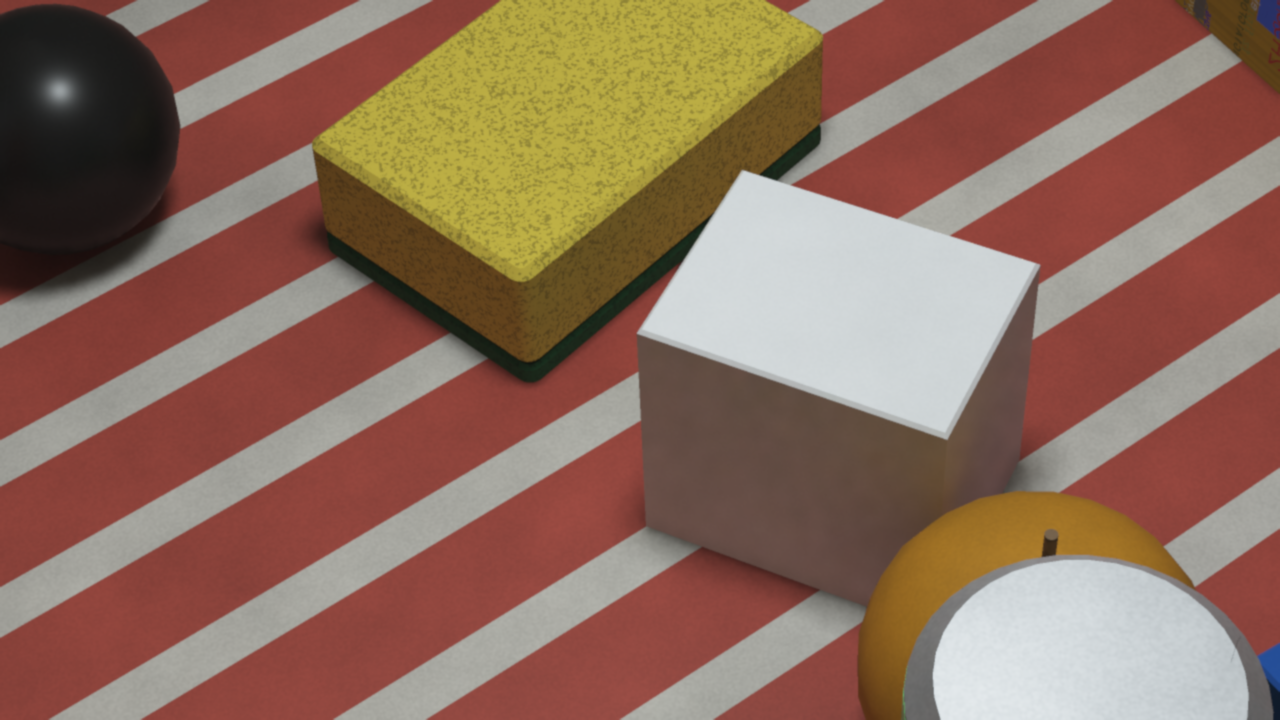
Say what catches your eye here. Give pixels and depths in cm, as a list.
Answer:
- block (829, 384): 53.9 cm

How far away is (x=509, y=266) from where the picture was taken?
1.966ft

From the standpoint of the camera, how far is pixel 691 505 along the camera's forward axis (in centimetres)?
58.3

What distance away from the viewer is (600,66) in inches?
25.15

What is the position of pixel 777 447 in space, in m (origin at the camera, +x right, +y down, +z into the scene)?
(0.027, 0.017, 0.555)

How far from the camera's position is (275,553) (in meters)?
0.595

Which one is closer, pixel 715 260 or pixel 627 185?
pixel 715 260

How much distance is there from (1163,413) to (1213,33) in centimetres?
12.3

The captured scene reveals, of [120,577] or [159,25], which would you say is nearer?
[120,577]

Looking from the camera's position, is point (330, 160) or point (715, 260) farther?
point (330, 160)

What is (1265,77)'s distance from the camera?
26.71 inches

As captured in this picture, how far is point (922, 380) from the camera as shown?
539mm

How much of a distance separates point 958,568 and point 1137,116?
0.197 m

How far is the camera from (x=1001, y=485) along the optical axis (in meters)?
0.595

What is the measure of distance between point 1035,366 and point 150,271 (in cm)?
20.3

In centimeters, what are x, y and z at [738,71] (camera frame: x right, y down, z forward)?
(2.2, -6.5, 63.6)

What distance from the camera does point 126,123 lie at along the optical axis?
62.2 cm

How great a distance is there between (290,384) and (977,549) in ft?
0.593
